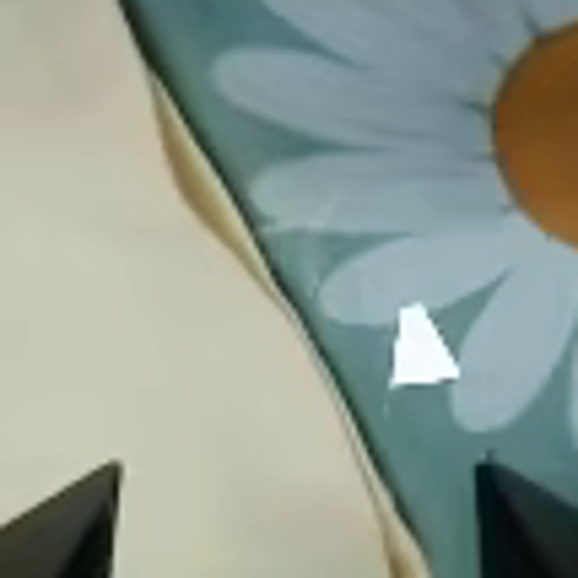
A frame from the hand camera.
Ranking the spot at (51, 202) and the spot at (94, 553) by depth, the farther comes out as the spot at (51, 202).
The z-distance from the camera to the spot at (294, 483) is 23.1 cm.
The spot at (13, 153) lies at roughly 21.9 cm from the camera.
